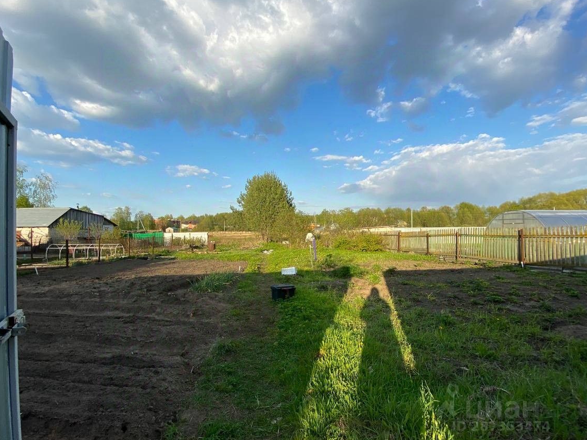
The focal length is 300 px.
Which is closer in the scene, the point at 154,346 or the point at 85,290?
the point at 154,346

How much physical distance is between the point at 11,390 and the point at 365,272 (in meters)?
9.74

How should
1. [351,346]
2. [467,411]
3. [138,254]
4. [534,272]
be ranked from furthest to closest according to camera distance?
[138,254] → [534,272] → [351,346] → [467,411]

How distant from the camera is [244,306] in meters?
6.23

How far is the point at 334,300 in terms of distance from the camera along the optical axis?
620 centimetres

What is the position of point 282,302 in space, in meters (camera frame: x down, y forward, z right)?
(1.76, 6.29, -0.25)

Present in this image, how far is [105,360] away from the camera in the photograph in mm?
3565

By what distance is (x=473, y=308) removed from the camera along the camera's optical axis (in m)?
5.46

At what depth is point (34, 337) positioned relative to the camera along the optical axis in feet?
14.0

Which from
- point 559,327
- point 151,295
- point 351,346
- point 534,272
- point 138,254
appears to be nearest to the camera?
point 351,346

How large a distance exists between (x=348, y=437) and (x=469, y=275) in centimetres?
902

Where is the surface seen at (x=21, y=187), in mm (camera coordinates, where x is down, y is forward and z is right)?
(-3811, 34364, -32293)

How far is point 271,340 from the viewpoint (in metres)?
4.32

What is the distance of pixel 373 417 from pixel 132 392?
2.27 meters

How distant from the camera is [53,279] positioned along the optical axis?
31.8ft

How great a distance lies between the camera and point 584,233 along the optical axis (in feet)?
32.9

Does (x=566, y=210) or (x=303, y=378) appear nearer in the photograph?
(x=303, y=378)

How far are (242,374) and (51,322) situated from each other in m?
4.00

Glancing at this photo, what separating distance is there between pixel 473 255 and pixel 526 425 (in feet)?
47.1

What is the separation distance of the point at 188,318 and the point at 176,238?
26.0 metres

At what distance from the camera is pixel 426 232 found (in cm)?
1901

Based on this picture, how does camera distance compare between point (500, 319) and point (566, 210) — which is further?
point (566, 210)

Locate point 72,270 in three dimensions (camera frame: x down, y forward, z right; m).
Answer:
(2.14, 12.28, -9.37)
